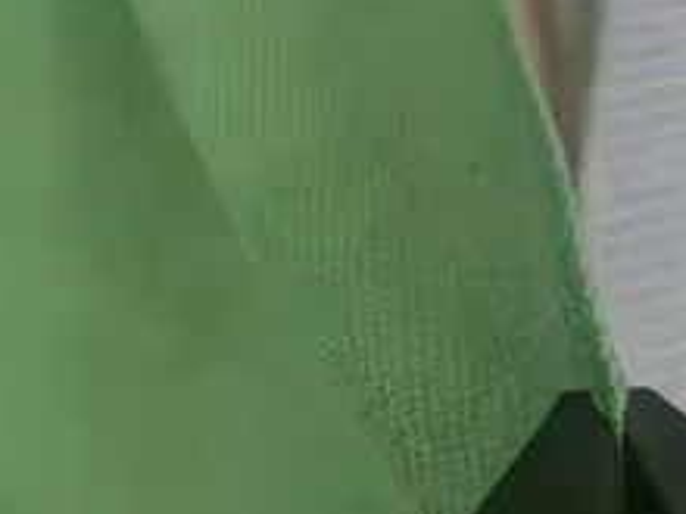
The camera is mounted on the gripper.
viewer distance to the surface at <662, 260> - 275 mm
distance from the surface at <70, 76> to the surface at <618, 147> - 142 mm
depth at the surface at <38, 263> - 233 mm
the surface at <297, 509> camera depth - 243 mm
direct distance the surface at <285, 459>–the surface at <297, 509> - 12 mm
